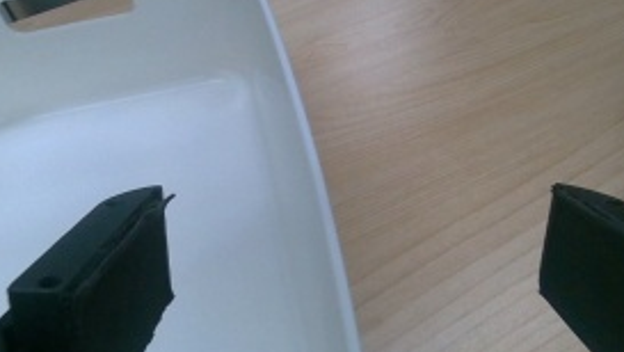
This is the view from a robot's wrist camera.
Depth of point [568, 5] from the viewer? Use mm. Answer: 349 millimeters
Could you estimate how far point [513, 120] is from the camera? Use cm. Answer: 28.0 centimeters
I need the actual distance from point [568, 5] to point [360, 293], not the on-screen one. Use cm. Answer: 26.7 centimeters
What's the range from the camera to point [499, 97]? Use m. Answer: 0.293 meters
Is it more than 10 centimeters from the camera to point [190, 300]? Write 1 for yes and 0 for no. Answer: 1
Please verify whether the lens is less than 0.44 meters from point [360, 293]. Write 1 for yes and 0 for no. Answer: 1
